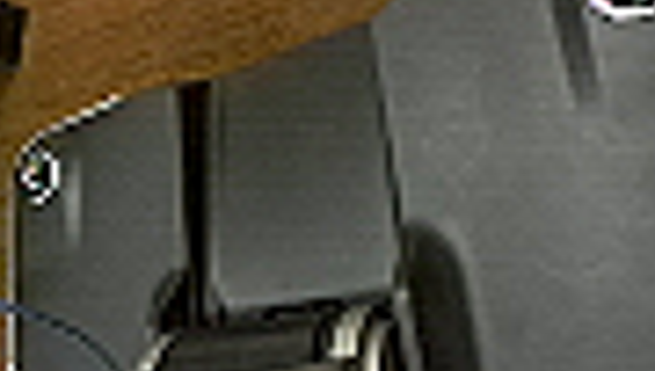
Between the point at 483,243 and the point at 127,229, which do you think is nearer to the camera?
the point at 483,243

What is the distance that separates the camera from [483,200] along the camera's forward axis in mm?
458

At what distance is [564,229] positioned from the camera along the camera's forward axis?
0.439 m

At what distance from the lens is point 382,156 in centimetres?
53.3

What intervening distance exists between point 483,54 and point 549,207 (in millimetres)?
116

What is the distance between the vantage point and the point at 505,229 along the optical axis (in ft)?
1.472

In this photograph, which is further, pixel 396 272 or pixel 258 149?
pixel 258 149

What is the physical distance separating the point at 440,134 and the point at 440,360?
156 millimetres

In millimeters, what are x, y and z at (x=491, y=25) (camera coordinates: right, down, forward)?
(113, -112, 481)

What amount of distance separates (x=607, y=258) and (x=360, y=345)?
0.165 m

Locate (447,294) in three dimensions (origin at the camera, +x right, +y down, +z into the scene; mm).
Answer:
(78, 73, 448)

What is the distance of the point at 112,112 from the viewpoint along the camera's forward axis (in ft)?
2.071

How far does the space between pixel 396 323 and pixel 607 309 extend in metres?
0.127

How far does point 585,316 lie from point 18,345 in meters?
0.519

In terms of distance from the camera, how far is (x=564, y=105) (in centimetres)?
45.3

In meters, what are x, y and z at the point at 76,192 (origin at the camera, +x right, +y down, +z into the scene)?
(-0.249, 0.007, 0.629)

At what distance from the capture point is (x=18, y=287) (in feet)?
2.103

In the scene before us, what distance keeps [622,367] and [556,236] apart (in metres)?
0.086

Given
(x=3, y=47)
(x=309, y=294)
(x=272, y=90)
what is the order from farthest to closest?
(x=3, y=47)
(x=272, y=90)
(x=309, y=294)

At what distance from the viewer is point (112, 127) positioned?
626 mm

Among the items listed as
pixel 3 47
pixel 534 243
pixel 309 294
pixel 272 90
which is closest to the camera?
pixel 534 243

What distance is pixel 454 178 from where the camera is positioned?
46.8 cm

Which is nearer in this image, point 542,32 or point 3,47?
point 542,32
